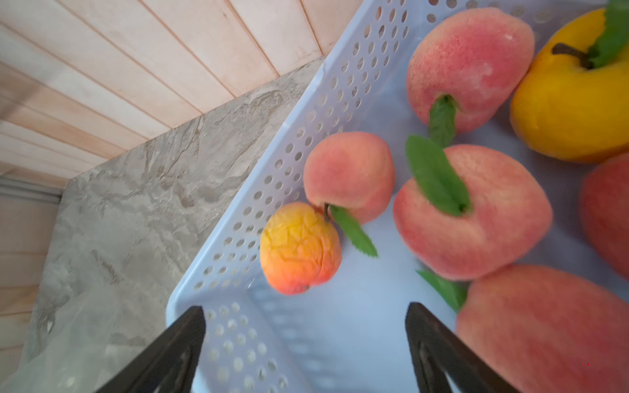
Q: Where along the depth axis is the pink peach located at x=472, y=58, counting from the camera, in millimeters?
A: 130mm
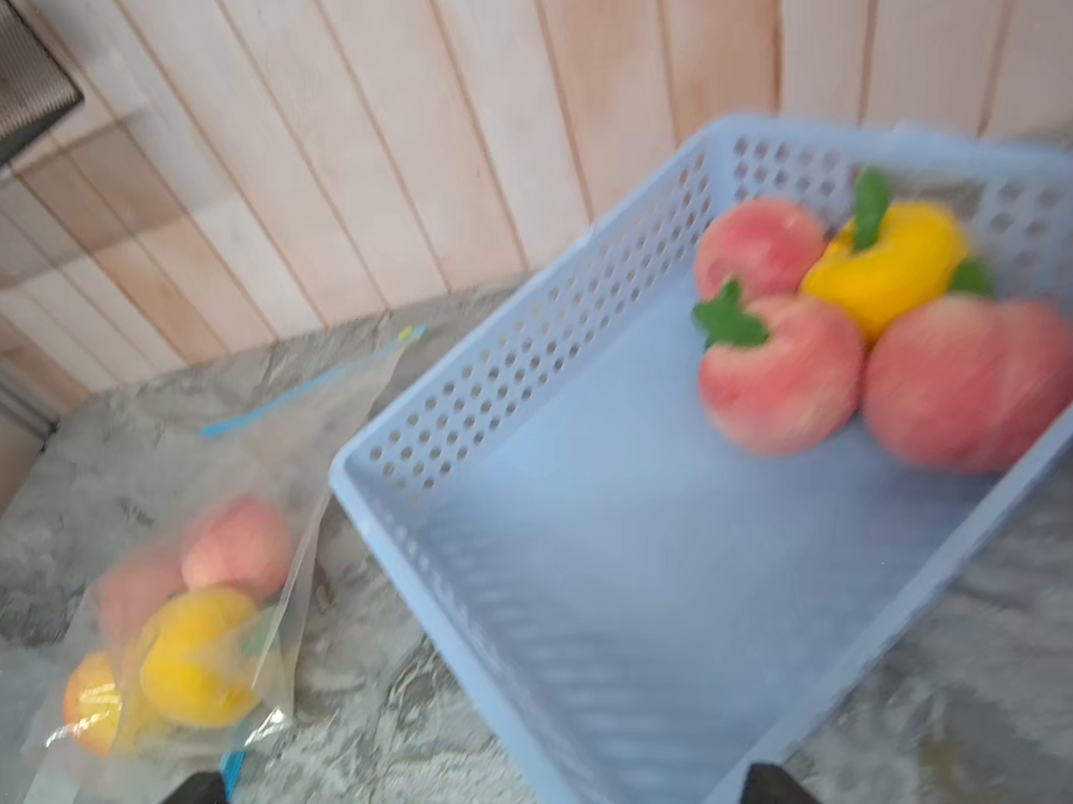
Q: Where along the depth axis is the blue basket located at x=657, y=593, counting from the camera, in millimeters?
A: 306mm
